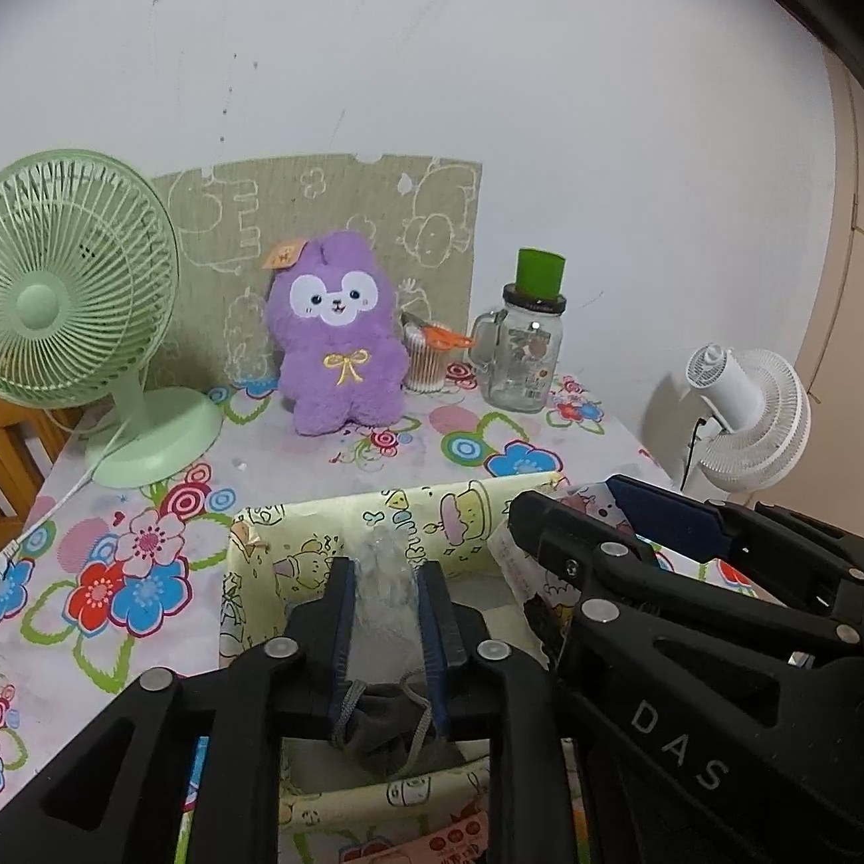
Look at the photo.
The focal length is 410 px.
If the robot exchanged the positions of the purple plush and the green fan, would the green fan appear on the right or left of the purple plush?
right
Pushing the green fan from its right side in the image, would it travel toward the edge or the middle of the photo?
the edge
